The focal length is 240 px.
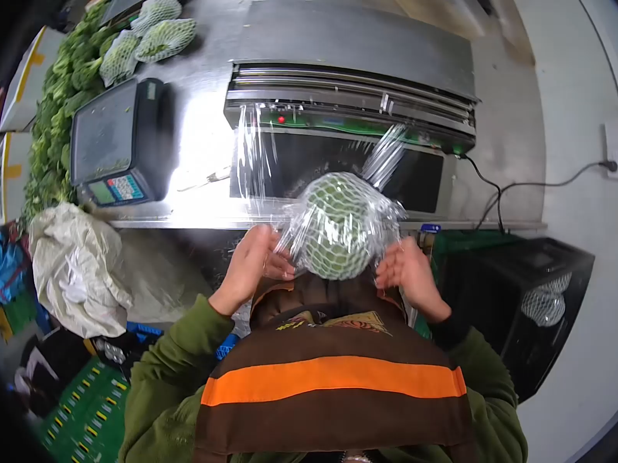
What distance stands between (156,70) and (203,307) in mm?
690

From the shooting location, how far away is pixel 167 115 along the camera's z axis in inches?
20.67

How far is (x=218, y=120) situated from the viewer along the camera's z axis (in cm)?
52.6

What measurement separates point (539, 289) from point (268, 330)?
79.2cm

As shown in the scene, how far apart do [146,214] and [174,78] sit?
0.417m

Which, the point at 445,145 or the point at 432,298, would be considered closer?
the point at 432,298

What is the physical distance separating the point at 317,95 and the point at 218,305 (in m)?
0.369

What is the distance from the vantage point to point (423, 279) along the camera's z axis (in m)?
0.325

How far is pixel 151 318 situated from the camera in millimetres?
750

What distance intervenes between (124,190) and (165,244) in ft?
1.416

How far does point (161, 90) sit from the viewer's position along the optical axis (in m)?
0.481

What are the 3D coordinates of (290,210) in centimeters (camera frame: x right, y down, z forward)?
(-3.1, -3.5, 39.9)

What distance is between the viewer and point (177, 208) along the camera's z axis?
0.577 metres

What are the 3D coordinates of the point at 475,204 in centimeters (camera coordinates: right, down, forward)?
(49.1, -7.6, 57.1)

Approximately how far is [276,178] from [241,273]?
35.4cm

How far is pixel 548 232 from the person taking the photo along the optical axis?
0.538 meters

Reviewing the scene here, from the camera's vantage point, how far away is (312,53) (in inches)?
13.23

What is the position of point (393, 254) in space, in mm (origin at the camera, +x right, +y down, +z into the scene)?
(147, 40, 395)

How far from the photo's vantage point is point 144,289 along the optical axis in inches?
26.06
